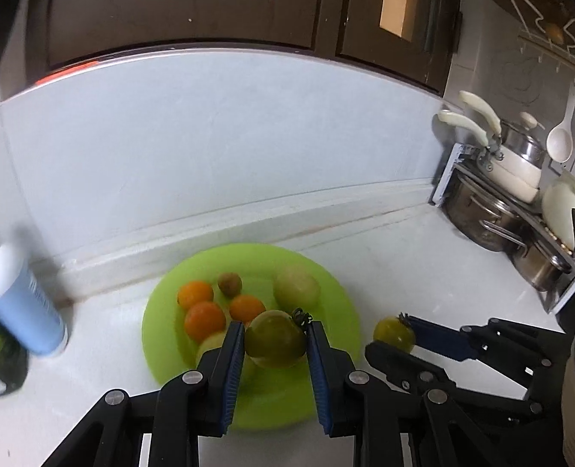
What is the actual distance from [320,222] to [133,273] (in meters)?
0.273

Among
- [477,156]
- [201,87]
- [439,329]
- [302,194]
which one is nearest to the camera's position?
[439,329]

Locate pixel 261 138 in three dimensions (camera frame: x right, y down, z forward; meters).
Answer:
(-0.028, -0.108, 0.284)

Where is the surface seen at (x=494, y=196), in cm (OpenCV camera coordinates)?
(42.2, -8.8, 41.1)

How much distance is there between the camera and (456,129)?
1.589 ft

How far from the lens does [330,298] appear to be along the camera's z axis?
0.922 feet

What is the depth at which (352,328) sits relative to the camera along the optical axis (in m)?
0.249

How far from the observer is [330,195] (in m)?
0.391

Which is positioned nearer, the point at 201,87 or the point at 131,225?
the point at 201,87

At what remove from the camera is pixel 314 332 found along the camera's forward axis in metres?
0.105

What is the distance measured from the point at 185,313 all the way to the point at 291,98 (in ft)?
0.844

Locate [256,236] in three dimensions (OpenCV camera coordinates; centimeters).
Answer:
(-4.1, 0.4, 34.8)

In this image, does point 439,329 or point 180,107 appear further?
point 180,107

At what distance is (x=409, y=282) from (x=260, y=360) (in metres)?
0.302

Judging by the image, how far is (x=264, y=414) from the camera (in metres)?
0.172

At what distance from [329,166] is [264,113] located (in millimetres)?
134

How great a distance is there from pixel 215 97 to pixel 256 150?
0.082 metres

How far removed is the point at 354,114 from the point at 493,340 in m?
0.312

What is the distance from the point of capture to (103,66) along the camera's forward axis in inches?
5.89

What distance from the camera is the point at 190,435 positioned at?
0.163 ft

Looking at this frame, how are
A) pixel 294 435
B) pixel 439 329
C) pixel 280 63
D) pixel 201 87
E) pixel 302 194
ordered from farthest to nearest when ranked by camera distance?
pixel 302 194, pixel 280 63, pixel 201 87, pixel 294 435, pixel 439 329

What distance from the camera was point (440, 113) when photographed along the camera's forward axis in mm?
394
